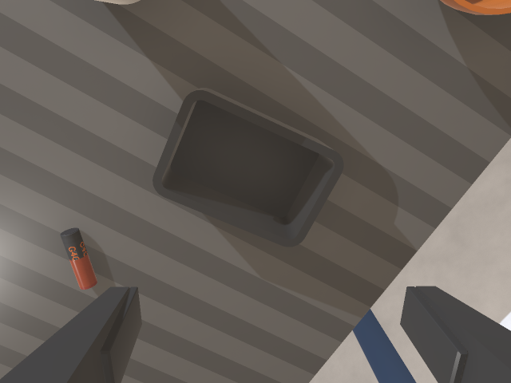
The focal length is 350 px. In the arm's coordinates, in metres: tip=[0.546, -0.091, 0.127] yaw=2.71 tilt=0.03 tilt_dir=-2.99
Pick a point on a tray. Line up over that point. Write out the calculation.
Tray: pixel (246, 168)
Where the gripper would land: (241, 161)
Error right in the image ≈ 0.004 m
Error up in the image ≈ -0.006 m
Image right, in the arm's axes = (cos(yaw), sin(yaw)) = (cos(2.71), sin(2.71)) = (-0.908, 0.418)
Image up, in the arm's axes = (-sin(yaw), cos(yaw)) = (-0.418, -0.908)
Move = error right * image right + error up * image up = 0.004 * (-0.908, 0.418) + (-0.006) * (-0.418, -0.908) = (-0.001, 0.007) m
New position = tip + move = (0.546, -0.091) + (-0.001, 0.007) = (0.545, -0.084) m
Distance to move = sqrt((-0.001)^2 + 0.007^2) = 0.007 m
Lined up before moving (within 0.02 m)? 0.007 < 0.02, so yes
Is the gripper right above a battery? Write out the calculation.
Battery: pixel (79, 258)
Where the gripper would land: (241, 161)
Error right in the image ≈ -0.129 m
Error up in the image ≈ -0.075 m
Image right, in the arm's axes = (cos(yaw), sin(yaw)) = (cos(2.71), sin(2.71)) = (-0.908, 0.418)
Image up, in the arm's axes = (-sin(yaw), cos(yaw)) = (-0.418, -0.908)
Move = error right * image right + error up * image up = -0.129 * (-0.908, 0.418) + (-0.075) * (-0.418, -0.908) = (0.148, 0.014) m
New position = tip + move = (0.546, -0.091) + (0.148, 0.014) = (0.694, -0.077) m
Distance to move = sqrt(0.148^2 + 0.014^2) = 0.149 m
Lined up (within 0.02 m)? 0.149 >= 0.02, so no
